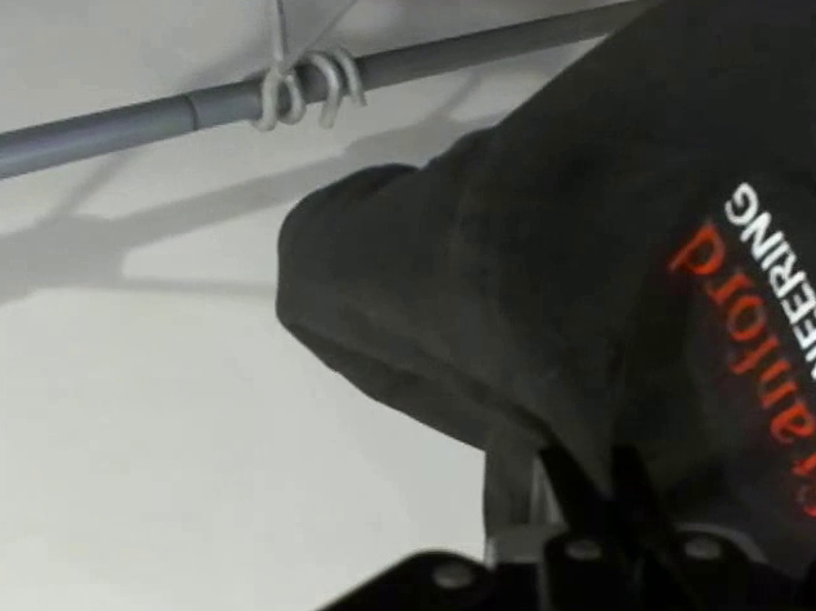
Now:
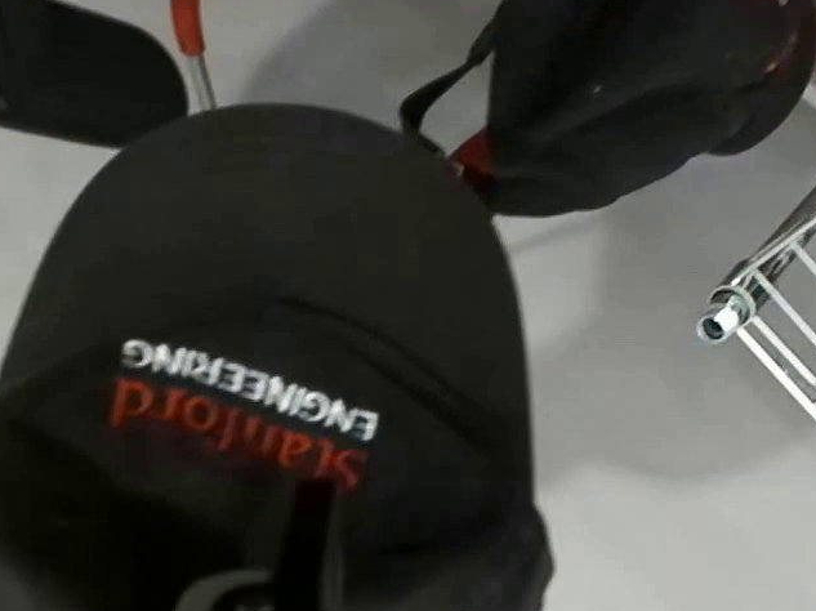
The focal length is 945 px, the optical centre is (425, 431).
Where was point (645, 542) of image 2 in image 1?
hidden
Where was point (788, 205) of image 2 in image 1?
out of view
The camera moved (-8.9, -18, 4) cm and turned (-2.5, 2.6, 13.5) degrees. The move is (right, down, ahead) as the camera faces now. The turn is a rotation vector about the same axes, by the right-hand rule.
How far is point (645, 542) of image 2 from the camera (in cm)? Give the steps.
In image 1: hidden, so can't triangulate
Depth by eye ≈ 86.6 cm
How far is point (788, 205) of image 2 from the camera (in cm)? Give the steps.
In image 1: out of view, so can't triangulate
Depth by eye ≈ 122.4 cm
